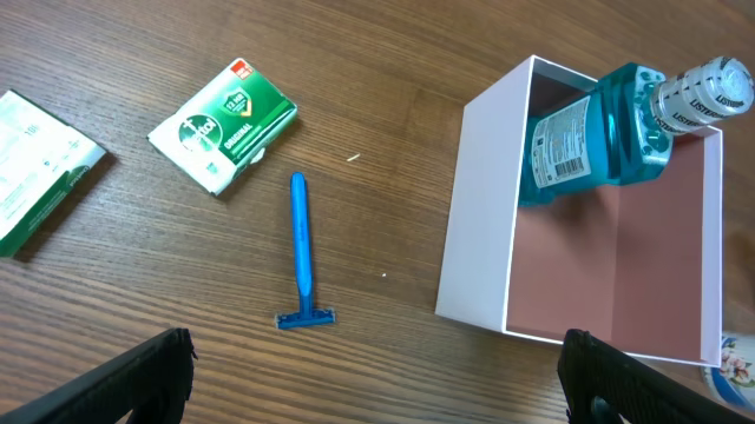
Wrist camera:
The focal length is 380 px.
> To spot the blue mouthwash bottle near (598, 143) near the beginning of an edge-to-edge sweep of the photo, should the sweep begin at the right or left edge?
Right
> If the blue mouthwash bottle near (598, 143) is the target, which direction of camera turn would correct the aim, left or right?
Right
